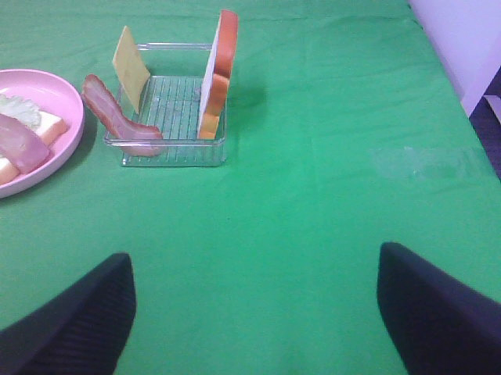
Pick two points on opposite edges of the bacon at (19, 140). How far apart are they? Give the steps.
True span: about 4.0 cm
Opposite edges: (5, 156), (29, 129)
Span in pixels = sqrt((29 - 5)^2 + (156 - 129)^2) = 36 px
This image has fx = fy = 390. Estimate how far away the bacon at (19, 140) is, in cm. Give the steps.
Depth = focal length * true span / span in pixels = 390 * 4.0 / 36 = 43.3 cm
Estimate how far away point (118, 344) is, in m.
0.106
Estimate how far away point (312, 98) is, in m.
0.550
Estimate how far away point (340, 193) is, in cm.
44.6
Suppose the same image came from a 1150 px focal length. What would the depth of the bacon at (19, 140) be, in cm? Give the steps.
Depth = focal length * true span / span in pixels = 1150 * 4.0 / 36 = 127.8 cm
